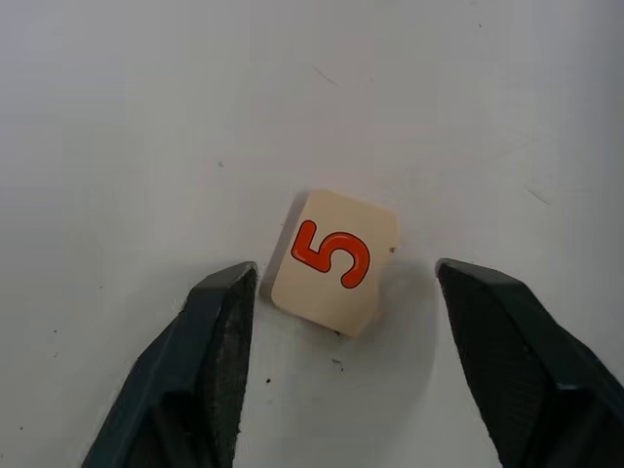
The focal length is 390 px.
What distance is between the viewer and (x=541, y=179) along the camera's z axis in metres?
0.119

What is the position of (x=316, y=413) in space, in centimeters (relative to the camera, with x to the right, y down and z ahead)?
(0.1, 4.6, 9.7)

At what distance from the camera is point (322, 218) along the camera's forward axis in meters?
0.108

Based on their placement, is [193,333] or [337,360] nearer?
[193,333]

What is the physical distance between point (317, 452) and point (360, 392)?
18 mm

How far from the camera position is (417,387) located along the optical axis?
0.100 metres

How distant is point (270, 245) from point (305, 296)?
1.8 cm

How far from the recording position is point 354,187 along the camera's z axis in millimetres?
114

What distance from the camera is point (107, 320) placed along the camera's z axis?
0.327 feet

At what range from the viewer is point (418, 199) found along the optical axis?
11.4 cm

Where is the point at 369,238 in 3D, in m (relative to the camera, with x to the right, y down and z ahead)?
(0.016, 0.001, 0.108)

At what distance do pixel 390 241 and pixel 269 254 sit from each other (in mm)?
34

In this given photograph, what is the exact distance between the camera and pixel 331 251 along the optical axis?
0.106m

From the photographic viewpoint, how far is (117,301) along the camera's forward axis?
0.332ft

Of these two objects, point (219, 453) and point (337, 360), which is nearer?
point (219, 453)

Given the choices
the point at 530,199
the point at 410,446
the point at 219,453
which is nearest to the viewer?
the point at 219,453

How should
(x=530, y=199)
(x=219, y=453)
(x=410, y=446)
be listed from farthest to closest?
(x=530, y=199)
(x=410, y=446)
(x=219, y=453)

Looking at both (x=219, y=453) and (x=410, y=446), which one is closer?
(x=219, y=453)

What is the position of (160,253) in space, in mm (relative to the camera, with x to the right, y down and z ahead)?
(-42, 5, 105)

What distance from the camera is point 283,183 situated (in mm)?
113

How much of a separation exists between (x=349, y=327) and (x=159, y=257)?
55 mm

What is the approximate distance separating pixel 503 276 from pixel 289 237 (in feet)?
0.181

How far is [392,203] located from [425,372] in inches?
1.88
